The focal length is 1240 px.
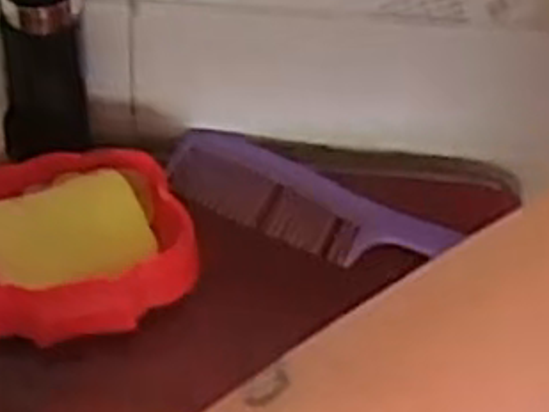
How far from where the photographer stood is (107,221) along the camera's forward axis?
602 millimetres

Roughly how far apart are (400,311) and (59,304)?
0.272 m

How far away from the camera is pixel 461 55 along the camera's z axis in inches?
23.94

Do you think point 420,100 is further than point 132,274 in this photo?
Yes

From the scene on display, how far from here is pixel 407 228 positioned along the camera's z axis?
2.073 feet

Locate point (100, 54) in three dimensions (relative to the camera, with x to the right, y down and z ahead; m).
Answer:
(-0.086, -0.075, 0.612)

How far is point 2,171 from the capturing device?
1.954 feet

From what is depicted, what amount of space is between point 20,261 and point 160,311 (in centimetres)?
7.3

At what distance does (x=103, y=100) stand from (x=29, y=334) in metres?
0.132

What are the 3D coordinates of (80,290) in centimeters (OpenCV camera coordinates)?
(-8.9, 3.9, 56.8)

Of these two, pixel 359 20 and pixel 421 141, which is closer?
pixel 359 20

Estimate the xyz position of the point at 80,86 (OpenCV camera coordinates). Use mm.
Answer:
(-98, -61, 624)

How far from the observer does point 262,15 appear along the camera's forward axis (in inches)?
23.21

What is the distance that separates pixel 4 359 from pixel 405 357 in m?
0.311

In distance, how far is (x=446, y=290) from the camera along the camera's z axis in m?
0.335

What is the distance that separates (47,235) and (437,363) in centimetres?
32.0

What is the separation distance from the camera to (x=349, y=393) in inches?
12.42

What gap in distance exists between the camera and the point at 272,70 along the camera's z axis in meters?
0.617

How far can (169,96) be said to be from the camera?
2.087 ft
